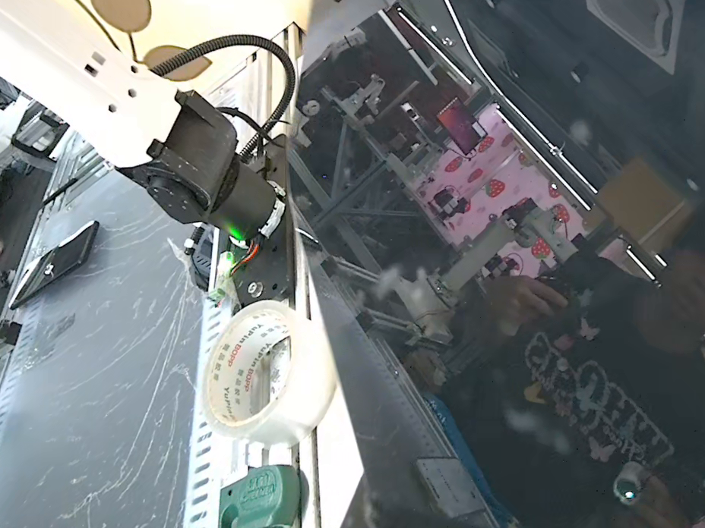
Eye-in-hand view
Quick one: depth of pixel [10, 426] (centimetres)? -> 67.9 cm.
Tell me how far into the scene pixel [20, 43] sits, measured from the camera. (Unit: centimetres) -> 34.1 cm.
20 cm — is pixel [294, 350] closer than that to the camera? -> No.
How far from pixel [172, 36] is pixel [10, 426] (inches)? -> 19.4 in.
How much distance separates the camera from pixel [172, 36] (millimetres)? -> 714 mm.
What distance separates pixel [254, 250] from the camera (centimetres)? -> 50.4 cm.
